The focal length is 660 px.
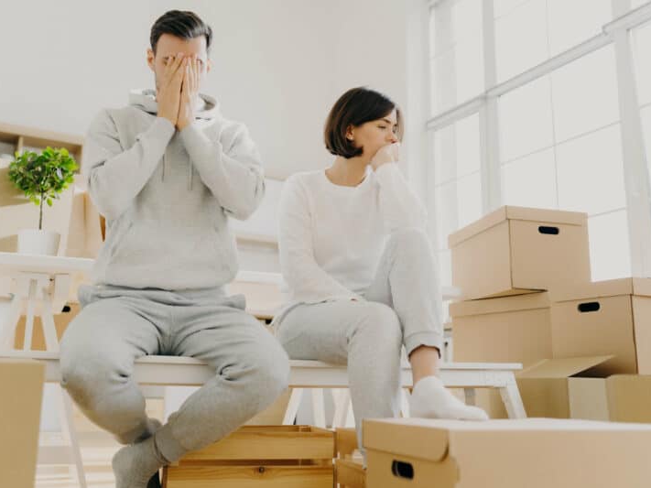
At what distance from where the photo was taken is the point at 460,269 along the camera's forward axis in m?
2.12

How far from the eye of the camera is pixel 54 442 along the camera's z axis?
266cm

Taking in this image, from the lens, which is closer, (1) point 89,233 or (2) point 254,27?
(1) point 89,233

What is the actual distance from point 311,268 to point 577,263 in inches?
37.2

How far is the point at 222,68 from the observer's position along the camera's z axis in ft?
13.2

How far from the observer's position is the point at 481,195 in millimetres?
3275

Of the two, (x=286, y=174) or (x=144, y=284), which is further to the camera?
(x=286, y=174)

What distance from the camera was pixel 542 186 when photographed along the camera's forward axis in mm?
2945

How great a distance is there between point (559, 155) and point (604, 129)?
0.24 m

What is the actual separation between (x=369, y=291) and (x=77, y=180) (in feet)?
5.03

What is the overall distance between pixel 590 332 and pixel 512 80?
186 centimetres

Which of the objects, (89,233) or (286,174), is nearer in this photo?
(89,233)

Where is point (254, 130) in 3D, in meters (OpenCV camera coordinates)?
(-0.43, -0.70, 4.01)

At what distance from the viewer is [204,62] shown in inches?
54.8

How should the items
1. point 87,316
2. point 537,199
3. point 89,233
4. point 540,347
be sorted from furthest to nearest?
point 537,199, point 89,233, point 540,347, point 87,316

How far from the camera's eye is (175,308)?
3.94ft

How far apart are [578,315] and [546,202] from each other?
134 centimetres

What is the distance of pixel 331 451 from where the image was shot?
120 cm

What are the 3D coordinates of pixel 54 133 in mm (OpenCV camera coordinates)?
(-1358, -555, 3267)

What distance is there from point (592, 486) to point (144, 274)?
0.82 m

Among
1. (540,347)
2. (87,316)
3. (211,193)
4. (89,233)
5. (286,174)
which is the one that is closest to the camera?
(87,316)

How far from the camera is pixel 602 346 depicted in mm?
1589

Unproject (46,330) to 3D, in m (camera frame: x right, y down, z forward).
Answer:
(-0.80, 0.25, 1.87)
